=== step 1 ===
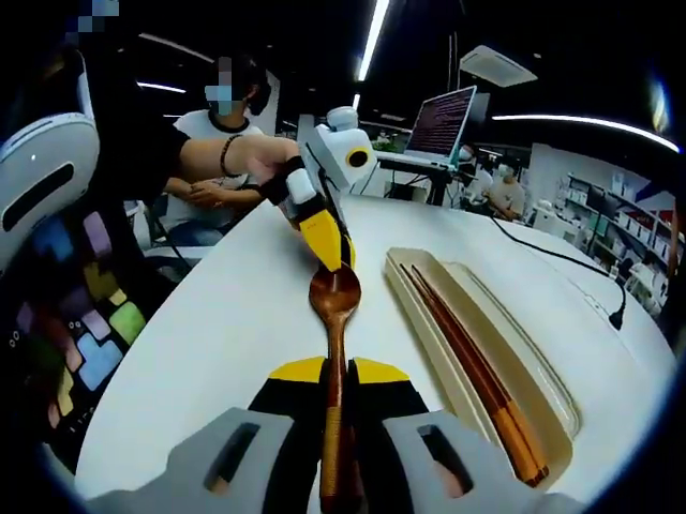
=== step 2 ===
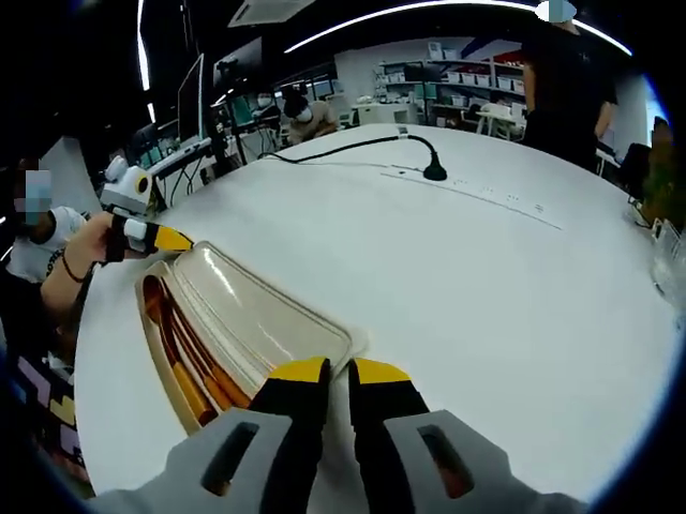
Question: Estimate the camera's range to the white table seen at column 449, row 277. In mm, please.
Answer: Roughly 162 millimetres

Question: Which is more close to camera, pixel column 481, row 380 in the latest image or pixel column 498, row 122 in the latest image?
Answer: Pixel column 481, row 380 in the latest image

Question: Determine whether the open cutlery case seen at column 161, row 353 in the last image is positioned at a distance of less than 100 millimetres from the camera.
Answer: Nope

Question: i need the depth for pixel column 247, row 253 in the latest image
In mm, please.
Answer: Roughly 230 millimetres

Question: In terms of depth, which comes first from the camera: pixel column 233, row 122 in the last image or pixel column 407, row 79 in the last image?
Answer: Pixel column 233, row 122 in the last image

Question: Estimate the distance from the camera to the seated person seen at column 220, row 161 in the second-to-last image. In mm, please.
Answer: Roughly 273 millimetres

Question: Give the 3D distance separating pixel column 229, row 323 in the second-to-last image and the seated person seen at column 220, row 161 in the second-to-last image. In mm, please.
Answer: Roughly 247 millimetres

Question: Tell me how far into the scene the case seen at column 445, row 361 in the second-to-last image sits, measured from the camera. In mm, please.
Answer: Roughly 115 millimetres

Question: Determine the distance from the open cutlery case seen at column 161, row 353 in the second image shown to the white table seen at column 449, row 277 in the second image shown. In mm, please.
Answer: Roughly 244 millimetres

